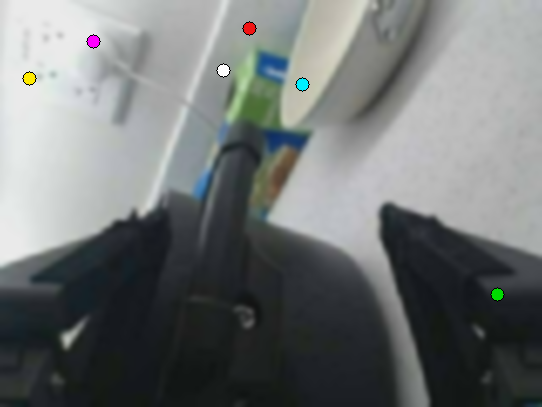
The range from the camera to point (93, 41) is 17.9 inches.
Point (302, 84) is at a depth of 14.5 inches.
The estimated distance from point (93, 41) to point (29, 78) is 3.2 inches.
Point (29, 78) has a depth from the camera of 19.2 inches.
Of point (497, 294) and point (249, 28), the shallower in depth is point (497, 294).
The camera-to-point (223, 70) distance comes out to 17.9 inches.
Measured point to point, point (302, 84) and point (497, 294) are 12.0 inches apart.
